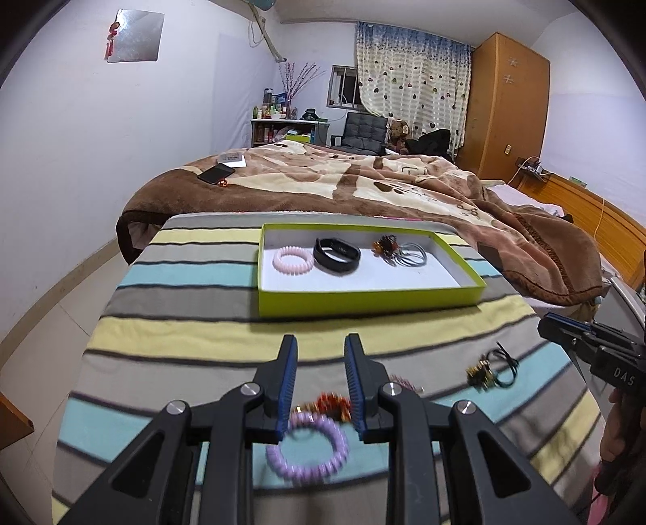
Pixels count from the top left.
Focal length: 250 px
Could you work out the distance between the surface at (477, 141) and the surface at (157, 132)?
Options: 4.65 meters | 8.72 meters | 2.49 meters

2.49 meters

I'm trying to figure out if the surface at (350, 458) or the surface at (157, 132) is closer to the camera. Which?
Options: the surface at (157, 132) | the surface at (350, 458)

the surface at (350, 458)

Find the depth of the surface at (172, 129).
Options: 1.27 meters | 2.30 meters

1.27 meters

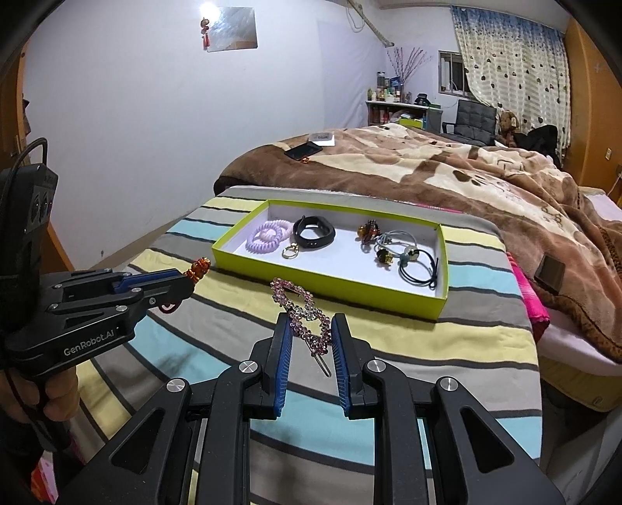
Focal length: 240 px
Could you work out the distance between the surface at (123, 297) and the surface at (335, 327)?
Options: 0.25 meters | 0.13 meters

0.13 meters

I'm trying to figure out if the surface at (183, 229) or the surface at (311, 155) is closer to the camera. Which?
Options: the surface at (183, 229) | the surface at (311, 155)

the surface at (183, 229)

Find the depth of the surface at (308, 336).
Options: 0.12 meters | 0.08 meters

0.12 meters

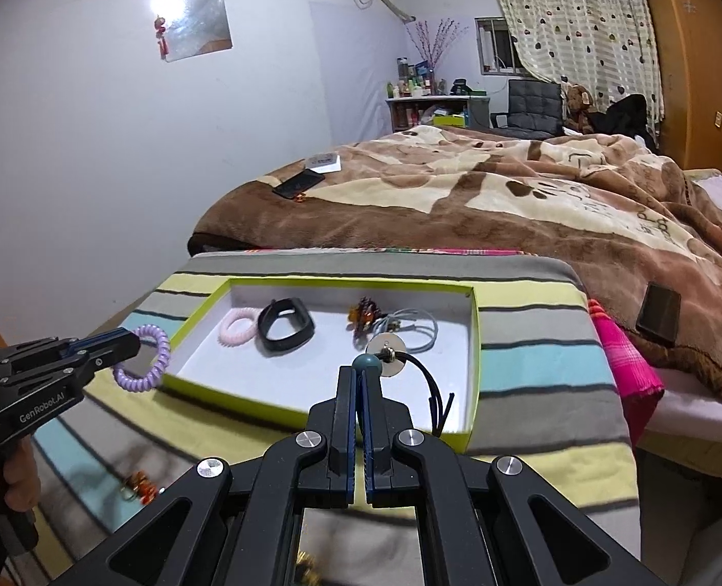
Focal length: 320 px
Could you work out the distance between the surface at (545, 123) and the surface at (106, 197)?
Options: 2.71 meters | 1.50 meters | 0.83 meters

2.71 meters

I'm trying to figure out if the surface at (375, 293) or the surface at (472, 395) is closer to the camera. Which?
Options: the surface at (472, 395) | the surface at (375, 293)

the surface at (472, 395)

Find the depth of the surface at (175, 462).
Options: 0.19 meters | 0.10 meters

0.19 meters

